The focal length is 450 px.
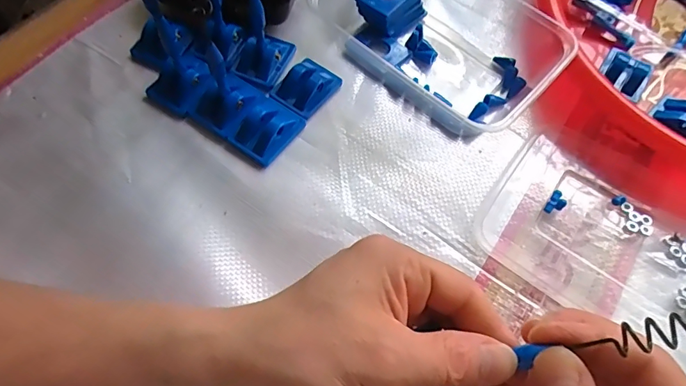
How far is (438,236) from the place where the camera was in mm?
275

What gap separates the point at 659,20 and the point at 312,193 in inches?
13.02

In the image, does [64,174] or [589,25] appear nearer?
[64,174]

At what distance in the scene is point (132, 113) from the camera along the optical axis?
0.305 metres

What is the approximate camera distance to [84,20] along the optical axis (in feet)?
1.130

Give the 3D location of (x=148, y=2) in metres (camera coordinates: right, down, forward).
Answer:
(-0.134, -0.132, 0.309)

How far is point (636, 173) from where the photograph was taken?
11.95 inches

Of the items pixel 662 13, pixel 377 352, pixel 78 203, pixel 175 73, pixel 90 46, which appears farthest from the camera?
pixel 662 13

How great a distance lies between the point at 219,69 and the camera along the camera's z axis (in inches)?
11.00

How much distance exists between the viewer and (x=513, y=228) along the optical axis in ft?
0.920

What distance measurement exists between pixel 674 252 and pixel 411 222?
160 mm

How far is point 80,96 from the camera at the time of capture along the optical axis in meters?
0.310

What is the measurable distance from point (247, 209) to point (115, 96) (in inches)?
5.17

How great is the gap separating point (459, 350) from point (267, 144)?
17.4 cm

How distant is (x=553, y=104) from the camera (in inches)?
12.94

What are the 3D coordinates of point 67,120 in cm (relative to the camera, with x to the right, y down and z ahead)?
(-18.5, -4.9, 30.0)

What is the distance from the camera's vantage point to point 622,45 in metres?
0.357

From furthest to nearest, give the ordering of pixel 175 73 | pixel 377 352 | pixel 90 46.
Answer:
pixel 90 46 > pixel 175 73 > pixel 377 352

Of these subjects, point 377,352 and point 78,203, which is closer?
point 377,352

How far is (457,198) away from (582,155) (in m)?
0.099

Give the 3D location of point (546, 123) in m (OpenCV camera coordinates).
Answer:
(0.147, -0.050, 0.322)

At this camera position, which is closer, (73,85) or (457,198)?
(457,198)

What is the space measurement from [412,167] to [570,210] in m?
0.104
